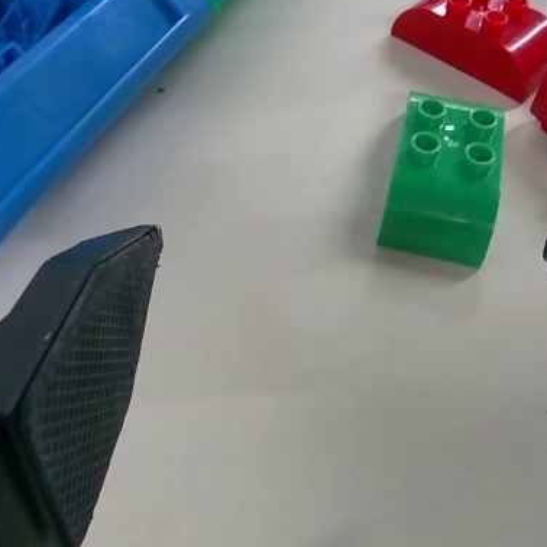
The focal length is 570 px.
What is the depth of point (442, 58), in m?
0.237
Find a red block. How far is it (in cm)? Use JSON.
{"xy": [485, 34], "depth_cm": 22.1}
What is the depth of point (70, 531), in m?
0.065
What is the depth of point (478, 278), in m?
0.172
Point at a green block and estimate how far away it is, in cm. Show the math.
Position in the image: (444, 196)
Opposite edges: (395, 168), (500, 191)
Apparent size = √((500 − 395)² + (191 − 168)²) = 107 px
True size ≈ 3.2 cm
Depth = focal length × true size ÷ apparent size = 570 × 3.2 ÷ 107 = 17.0 cm
